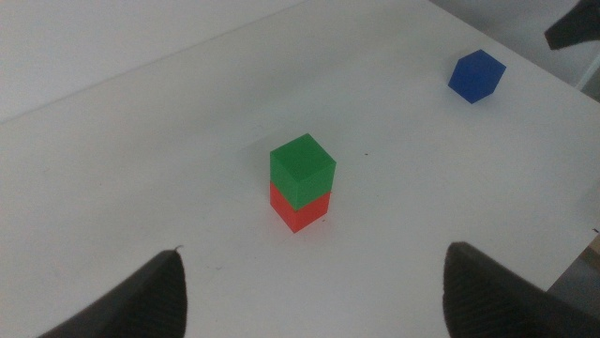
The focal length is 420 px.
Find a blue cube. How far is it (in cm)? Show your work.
Pixel: (477, 75)
Endpoints: (457, 63), (494, 89)
Size in pixels = √((494 − 457)² + (89 − 63)²) = 45 px
Physical size ≈ 7.0 cm
Distance = focal length × physical size ÷ size in pixels = 420 × 7.0 ÷ 45 = 65.3 cm
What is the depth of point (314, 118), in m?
0.633
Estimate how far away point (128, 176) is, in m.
0.555
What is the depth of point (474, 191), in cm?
55.4
